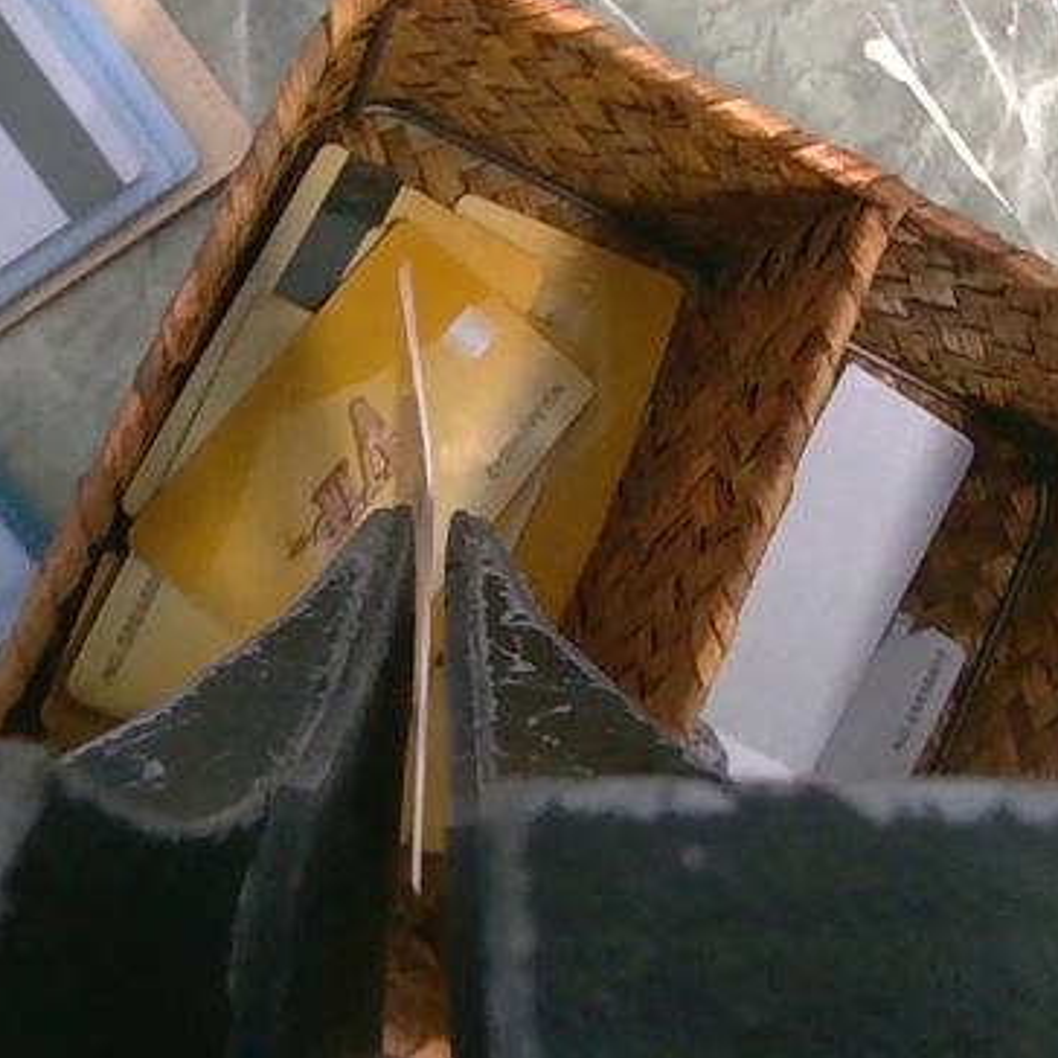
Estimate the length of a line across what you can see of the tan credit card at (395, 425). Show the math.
Real size ≈ 8.5 cm
Edge pixels: (224, 620), (504, 302)
Apparent size = √((504 − 224)² + (620 − 302)²) = 424 px
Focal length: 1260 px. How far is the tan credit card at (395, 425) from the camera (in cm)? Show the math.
Depth = focal length × real size ÷ apparent size = 1260 × 8.5 ÷ 424 = 25.3 cm
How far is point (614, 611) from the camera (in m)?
0.237
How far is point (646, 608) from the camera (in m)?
0.222
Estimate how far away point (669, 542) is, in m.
0.225
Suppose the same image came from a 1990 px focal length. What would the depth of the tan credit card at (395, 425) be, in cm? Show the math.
Depth = focal length × real size ÷ apparent size = 1990 × 8.5 ÷ 424 = 39.9 cm
